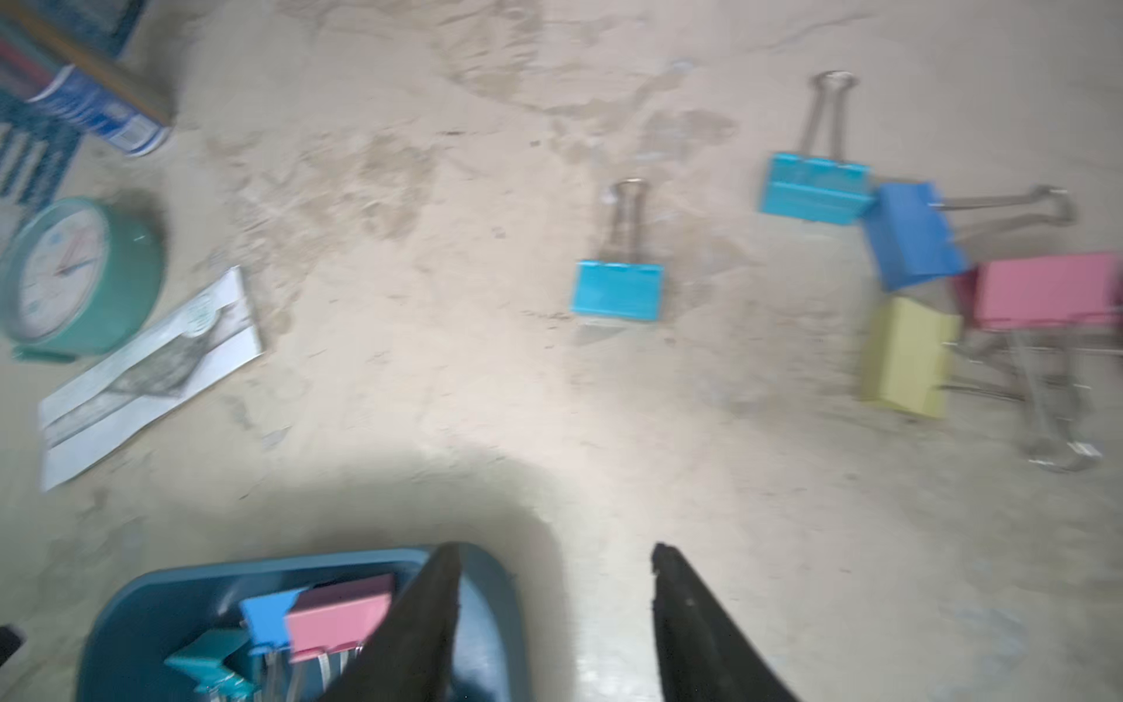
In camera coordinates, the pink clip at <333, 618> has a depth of 0.217 meters.
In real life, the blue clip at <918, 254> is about 0.053 meters long.
